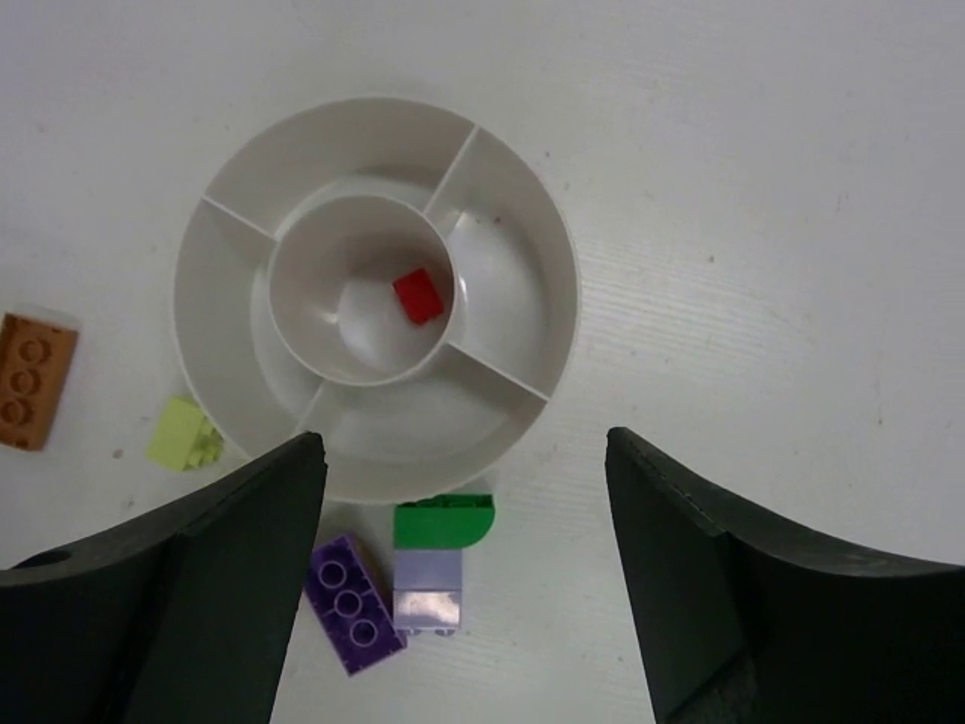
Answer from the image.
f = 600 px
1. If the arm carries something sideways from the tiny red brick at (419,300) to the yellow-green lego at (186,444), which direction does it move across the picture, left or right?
Left
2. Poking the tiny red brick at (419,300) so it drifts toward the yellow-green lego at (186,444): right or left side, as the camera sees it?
Right
